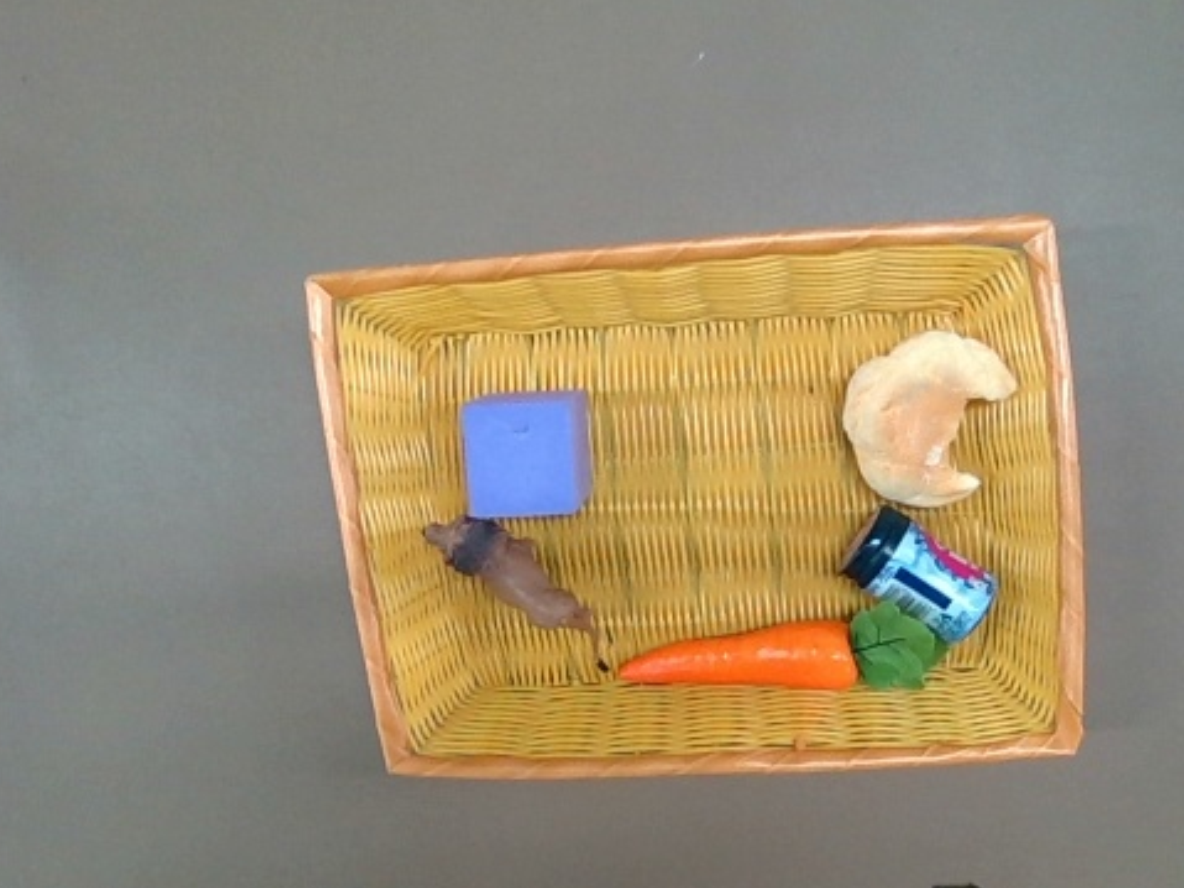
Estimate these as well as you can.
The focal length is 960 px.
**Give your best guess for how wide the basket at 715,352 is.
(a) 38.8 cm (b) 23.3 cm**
a

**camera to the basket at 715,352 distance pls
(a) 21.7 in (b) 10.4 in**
a

